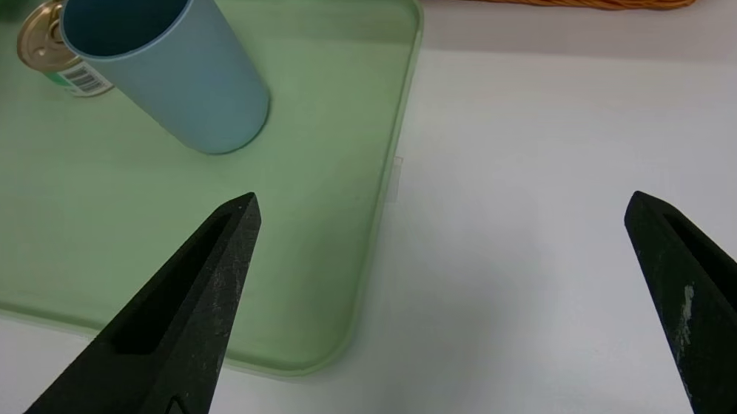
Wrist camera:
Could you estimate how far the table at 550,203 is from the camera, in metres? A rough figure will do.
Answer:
About 0.27 metres.
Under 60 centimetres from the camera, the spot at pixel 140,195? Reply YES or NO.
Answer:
YES.
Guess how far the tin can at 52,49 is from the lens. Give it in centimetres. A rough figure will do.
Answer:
About 35 centimetres.
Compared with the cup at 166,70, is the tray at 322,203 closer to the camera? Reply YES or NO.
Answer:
NO.
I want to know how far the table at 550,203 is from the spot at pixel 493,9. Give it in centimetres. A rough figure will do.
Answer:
About 15 centimetres.
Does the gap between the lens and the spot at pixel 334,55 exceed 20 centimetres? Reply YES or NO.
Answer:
YES.
